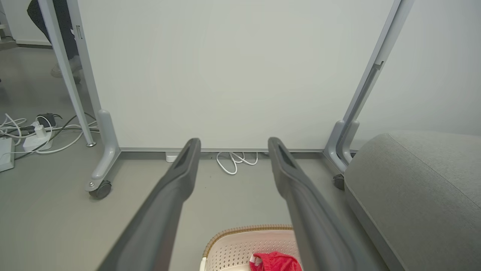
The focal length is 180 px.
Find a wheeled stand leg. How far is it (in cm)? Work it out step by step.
Pixel: (97, 186)
Endpoints: (97, 198), (111, 120)
Apparent size = sqrt((111 - 97)^2 + (198 - 120)^2) = 79 px
Real size: about 27.1 cm
Distance from the camera = focal length * real size / apparent size = 180 * 27.1 / 79 = 61.7 cm
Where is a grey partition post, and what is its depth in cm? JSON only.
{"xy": [336, 149], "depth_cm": 90.3}
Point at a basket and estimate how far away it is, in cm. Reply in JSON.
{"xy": [239, 242], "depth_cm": 43.4}
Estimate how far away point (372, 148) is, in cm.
56.6
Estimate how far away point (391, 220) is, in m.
0.463
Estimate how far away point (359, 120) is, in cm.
82.9
